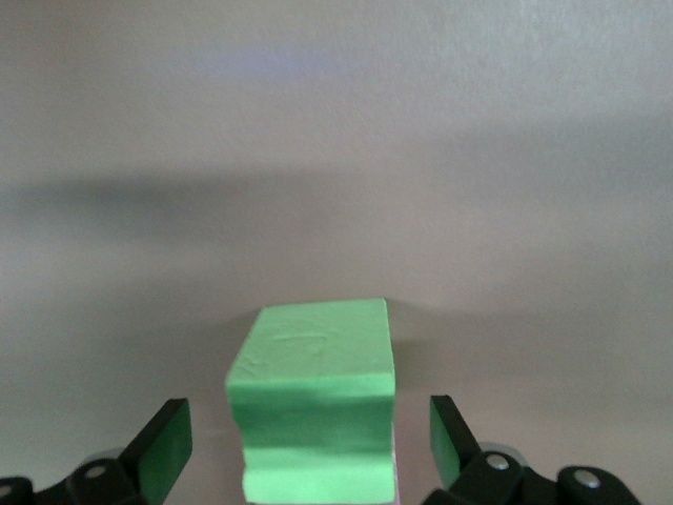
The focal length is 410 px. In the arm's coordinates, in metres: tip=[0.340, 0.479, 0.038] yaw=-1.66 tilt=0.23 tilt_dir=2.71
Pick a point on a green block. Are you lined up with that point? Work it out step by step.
Green block: at (312, 410)
Spot straight below the gripper: (312, 402)
Gap right in the picture ≈ 0.005 m
Gap up in the picture ≈ 0.023 m
Picture right, in the arm's axes = (cos(yaw), sin(yaw)) = (cos(-1.66), sin(-1.66)) = (-0.089, -0.996)
Picture up, in the arm's axes = (-sin(yaw), cos(yaw)) = (0.996, -0.089)
Move = gap right × picture right + gap up × picture up = 0.005 × (-0.089, -0.996) + 0.023 × (0.996, -0.089) = (0.022, -0.007) m
New position = tip + move = (0.340, 0.479) + (0.022, -0.007) = (0.362, 0.472) m
Length of the move = √(0.022² + (-0.007)²) = 0.023 m
Lined up (within 0.02 m)? 0.023 ≥ 0.02, so no
